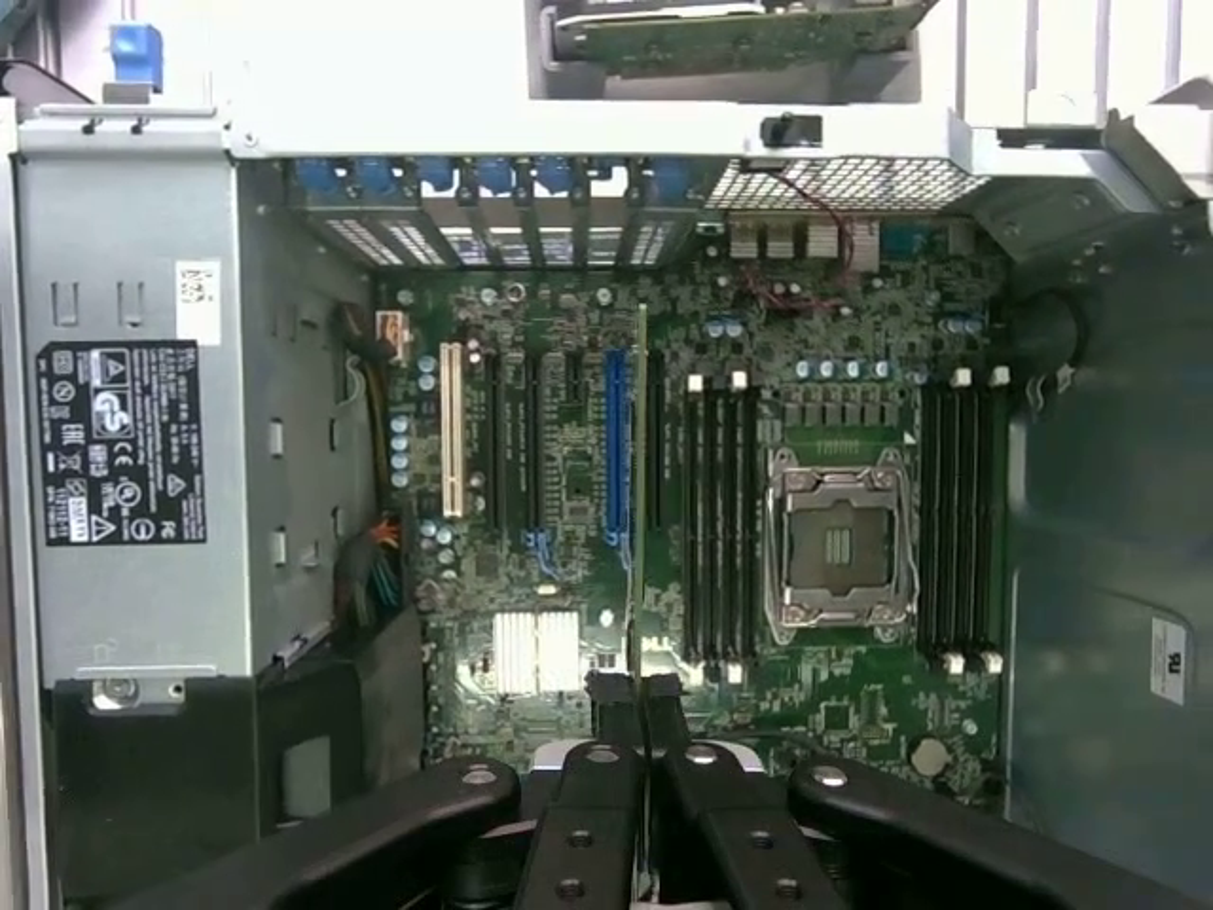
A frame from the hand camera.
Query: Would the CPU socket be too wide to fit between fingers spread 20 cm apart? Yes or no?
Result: No.
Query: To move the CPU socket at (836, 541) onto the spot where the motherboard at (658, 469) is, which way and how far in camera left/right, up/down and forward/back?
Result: Left: 9.3 cm, up: 3.8 cm, back: 0.7 cm.
